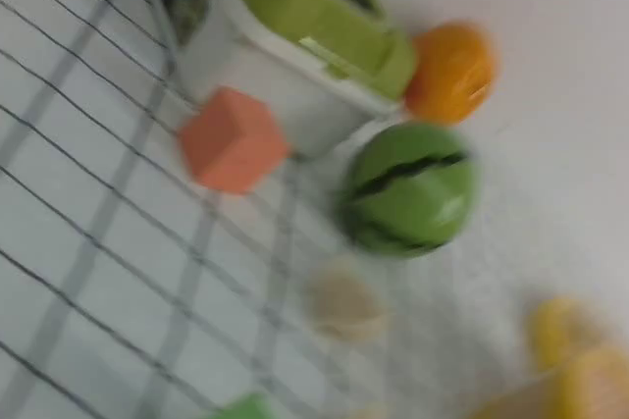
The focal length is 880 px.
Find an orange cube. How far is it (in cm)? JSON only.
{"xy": [234, 144], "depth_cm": 40.1}
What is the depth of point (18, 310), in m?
0.285
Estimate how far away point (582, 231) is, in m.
0.846
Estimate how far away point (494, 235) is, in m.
0.714
